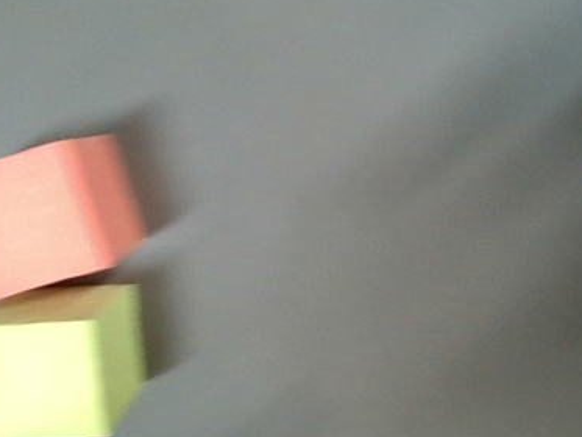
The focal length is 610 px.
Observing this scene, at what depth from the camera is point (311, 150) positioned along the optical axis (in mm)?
320

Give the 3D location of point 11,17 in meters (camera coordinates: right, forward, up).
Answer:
(-0.139, 0.316, 0.100)

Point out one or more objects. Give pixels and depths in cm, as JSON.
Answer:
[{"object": "orange block", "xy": [33, 219], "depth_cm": 27.3}, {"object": "loose yellow block", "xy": [50, 361], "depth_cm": 28.5}]

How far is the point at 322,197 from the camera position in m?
0.324

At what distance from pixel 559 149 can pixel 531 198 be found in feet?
0.098

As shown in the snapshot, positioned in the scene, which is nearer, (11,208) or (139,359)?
(11,208)

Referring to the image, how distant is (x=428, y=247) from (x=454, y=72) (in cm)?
9.3

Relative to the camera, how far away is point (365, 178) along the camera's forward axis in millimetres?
321

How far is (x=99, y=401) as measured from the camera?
0.288 meters

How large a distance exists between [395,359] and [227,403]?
0.331 feet

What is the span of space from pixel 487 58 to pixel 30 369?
0.269 meters

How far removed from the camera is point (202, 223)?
0.331 m

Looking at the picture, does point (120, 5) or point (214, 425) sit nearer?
point (120, 5)

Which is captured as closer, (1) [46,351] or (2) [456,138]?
(1) [46,351]

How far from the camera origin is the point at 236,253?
33.3cm

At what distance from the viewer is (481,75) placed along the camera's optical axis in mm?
308

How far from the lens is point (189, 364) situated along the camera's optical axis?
346 millimetres

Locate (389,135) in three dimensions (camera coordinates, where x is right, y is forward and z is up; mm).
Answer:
(52, 316, 43)
